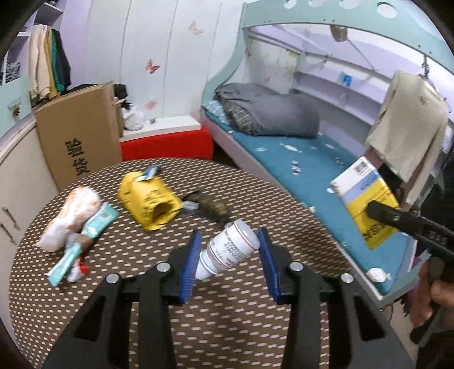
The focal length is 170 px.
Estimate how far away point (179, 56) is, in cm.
114.7
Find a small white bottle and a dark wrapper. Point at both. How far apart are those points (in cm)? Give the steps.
Small white bottle: at (230, 250), depth ≈ 10.2 cm
Dark wrapper: at (210, 204), depth ≈ 24.9 cm
Gap across the image ≈ 3.1 cm
Depth gap = 24.9 - 10.2 = 14.7 cm
Distance = √(gap across the image² + depth gap²) = √(3.1² + 14.7²) = 15.0 cm
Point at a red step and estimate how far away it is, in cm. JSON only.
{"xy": [167, 142], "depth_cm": 128.3}
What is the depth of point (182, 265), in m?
0.077
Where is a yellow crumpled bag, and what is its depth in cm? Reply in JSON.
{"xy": [150, 201], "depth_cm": 20.7}
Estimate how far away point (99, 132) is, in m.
0.681
